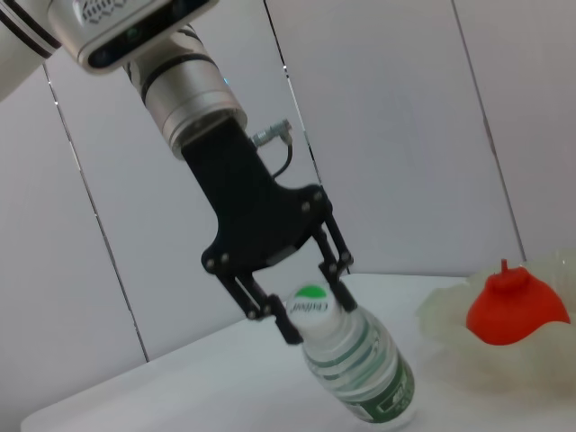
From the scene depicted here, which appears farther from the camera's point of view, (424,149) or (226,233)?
(424,149)

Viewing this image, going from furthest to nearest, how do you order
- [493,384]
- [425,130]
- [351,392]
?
[425,130]
[493,384]
[351,392]

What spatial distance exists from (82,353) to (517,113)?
0.696 meters

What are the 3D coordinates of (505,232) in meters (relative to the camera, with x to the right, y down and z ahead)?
(0.273, 0.020, 0.710)

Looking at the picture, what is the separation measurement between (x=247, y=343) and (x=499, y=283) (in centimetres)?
41.1

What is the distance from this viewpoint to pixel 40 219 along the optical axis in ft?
2.691

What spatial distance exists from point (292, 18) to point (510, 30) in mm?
431

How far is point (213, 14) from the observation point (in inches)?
37.31

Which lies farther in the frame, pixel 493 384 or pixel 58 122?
pixel 58 122

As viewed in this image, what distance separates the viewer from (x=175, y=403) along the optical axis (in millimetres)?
642

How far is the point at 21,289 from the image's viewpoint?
805mm

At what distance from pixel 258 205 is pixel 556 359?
0.813ft

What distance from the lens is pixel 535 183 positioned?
25.67 inches

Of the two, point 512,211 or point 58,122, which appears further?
point 58,122

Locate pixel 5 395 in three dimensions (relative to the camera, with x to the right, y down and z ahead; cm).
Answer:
(-41.3, 25.6, 78.8)

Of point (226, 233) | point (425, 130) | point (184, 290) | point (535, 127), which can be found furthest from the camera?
point (184, 290)

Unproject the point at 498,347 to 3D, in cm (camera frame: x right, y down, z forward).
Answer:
(15.4, 9.9, 41.6)

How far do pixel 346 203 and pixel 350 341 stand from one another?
60.5 centimetres

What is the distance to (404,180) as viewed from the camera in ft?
2.745

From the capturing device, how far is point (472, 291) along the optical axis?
55.6 centimetres

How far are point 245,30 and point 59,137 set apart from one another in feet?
1.205

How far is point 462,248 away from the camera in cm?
78.1

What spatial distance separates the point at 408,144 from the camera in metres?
0.808
